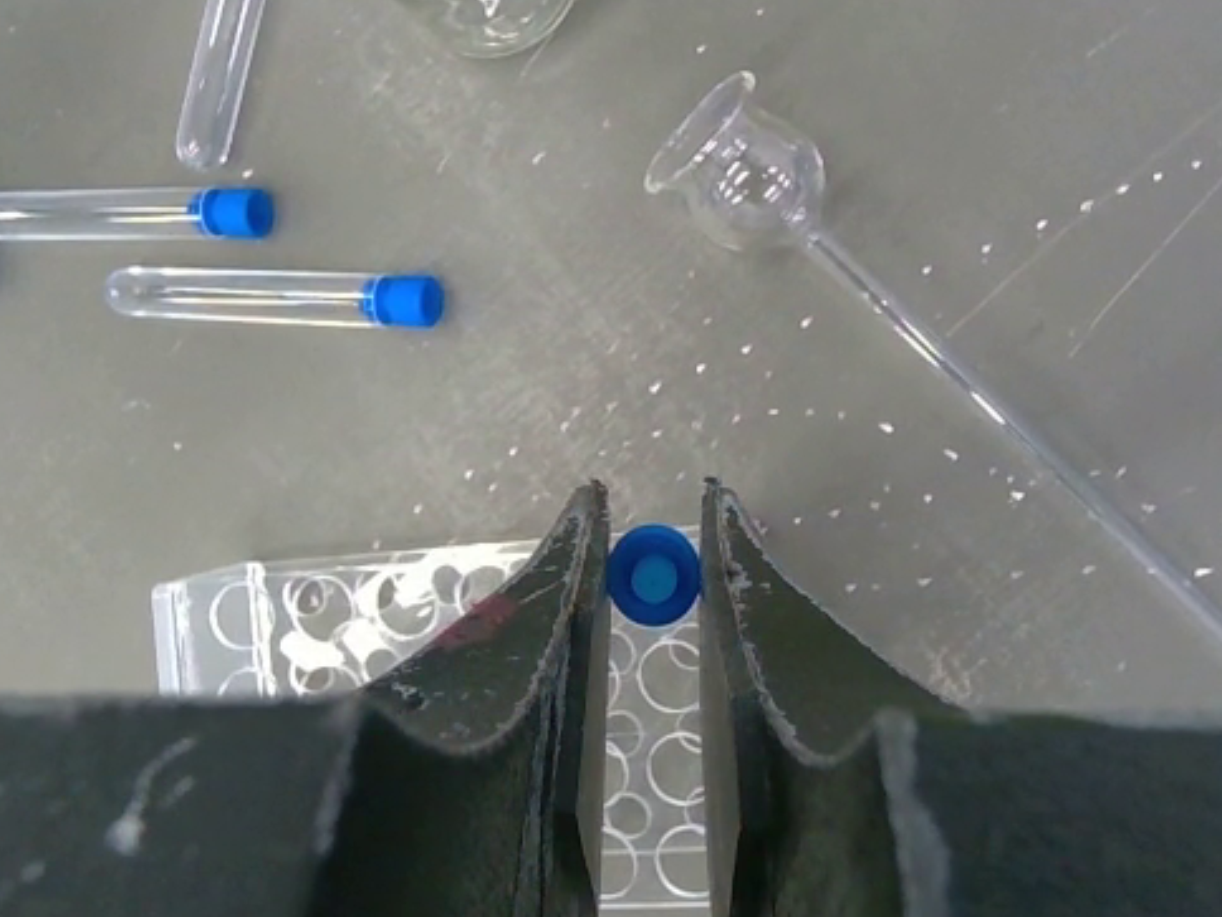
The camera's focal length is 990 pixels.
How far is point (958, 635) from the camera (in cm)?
22.6
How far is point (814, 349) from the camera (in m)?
0.234
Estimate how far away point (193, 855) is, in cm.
3.1
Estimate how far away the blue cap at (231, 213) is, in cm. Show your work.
Real span ≈ 2.0 cm
Edge pixels: (190, 213), (273, 213)
Span in pixels = 273 − 190 = 83 px
Distance = focal length × real span / span in pixels = 990 × 2.0 / 83 = 23.9 cm
